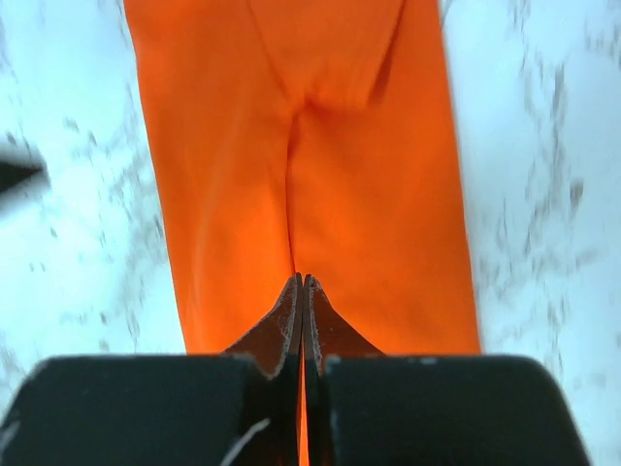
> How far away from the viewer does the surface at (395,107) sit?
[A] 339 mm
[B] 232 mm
B
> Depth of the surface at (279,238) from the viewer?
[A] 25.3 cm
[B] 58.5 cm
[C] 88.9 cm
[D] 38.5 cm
A
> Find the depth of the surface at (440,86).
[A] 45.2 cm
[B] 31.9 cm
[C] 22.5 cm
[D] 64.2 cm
C
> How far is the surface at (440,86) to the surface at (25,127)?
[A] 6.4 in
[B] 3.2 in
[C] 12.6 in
C
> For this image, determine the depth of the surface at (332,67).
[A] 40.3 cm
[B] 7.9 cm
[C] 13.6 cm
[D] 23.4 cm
D
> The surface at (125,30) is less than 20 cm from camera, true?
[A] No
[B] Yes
A
